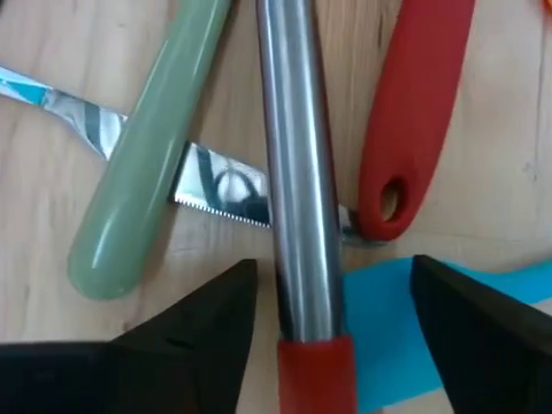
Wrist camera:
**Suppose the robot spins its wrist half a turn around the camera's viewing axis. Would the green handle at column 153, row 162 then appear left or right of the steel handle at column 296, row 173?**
right

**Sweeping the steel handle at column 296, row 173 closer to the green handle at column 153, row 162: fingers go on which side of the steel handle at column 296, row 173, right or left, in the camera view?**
right

